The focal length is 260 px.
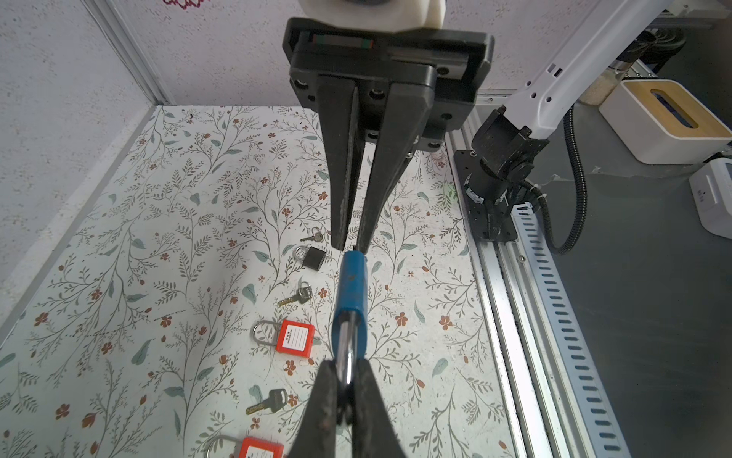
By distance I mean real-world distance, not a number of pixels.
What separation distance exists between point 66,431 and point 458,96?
1.774ft

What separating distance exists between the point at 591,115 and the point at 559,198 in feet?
0.918

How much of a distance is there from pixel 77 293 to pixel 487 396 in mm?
623

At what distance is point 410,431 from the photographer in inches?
12.21

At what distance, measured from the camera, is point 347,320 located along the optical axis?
0.094 meters

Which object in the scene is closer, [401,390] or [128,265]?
[401,390]

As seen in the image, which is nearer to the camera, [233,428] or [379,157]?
[379,157]

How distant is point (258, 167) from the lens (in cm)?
53.8

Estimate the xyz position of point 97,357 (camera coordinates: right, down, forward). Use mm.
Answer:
(-347, 174, 361)

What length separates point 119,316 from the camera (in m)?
0.389

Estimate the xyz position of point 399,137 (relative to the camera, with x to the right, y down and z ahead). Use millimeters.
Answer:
(26, -39, 121)

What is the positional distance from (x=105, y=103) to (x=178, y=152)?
199 millimetres

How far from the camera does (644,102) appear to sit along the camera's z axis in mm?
512

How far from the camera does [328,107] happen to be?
12.6 cm

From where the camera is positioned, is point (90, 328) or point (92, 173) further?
point (92, 173)

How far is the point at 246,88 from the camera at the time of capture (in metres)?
0.681

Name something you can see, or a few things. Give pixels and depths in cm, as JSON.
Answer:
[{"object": "small black padlock", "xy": [315, 258], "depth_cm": 42.3}]

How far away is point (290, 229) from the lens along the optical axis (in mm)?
460
